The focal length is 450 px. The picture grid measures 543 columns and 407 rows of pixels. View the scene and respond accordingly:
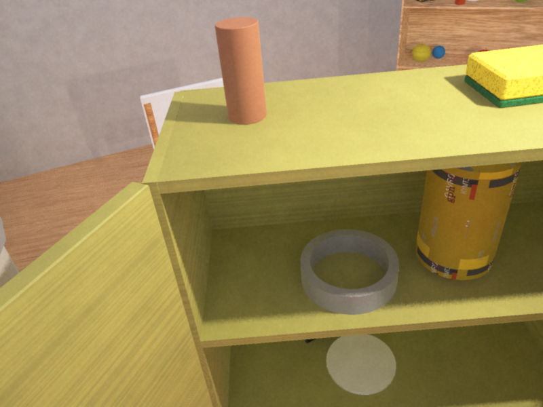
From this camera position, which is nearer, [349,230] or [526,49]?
[526,49]

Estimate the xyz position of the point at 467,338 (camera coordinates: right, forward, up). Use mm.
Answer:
(254, 581, -175)

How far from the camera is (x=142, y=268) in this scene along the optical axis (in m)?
0.311

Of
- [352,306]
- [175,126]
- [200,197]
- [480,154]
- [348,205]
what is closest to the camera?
[480,154]

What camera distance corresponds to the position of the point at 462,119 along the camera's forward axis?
33.8 cm

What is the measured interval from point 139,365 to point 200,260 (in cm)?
12.6

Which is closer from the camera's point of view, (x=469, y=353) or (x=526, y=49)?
(x=526, y=49)

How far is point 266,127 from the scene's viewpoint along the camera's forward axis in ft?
1.162

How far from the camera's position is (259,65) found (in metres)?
0.341

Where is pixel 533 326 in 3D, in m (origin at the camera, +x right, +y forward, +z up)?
(0.334, 0.571, -0.157)

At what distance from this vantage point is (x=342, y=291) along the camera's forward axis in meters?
0.404

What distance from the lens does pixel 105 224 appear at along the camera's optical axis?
0.888ft

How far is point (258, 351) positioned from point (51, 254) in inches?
15.54

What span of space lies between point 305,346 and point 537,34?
1.944 metres

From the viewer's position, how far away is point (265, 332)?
40.4 cm

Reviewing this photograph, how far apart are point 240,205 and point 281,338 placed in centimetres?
16.6

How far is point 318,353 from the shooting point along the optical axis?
58.0 centimetres
